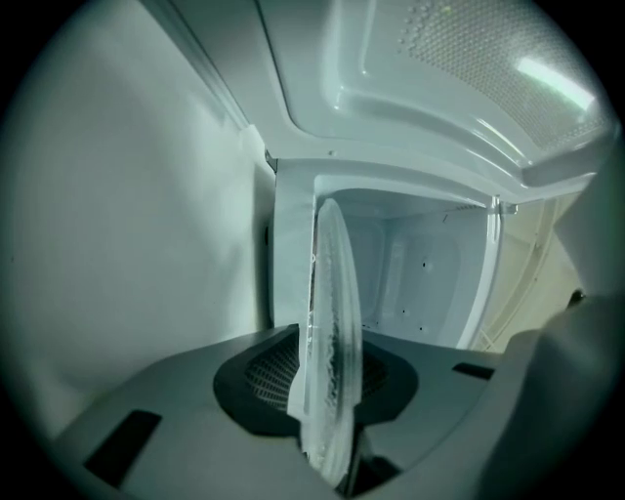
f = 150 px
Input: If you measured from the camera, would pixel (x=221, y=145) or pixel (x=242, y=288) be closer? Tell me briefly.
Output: Pixel (x=221, y=145).
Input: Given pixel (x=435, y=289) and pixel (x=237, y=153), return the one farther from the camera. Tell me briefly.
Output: Probably pixel (x=435, y=289).
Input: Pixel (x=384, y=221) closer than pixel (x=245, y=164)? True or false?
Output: False
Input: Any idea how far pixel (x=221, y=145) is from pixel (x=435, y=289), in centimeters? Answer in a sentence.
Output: It comes to 29.8 centimetres.
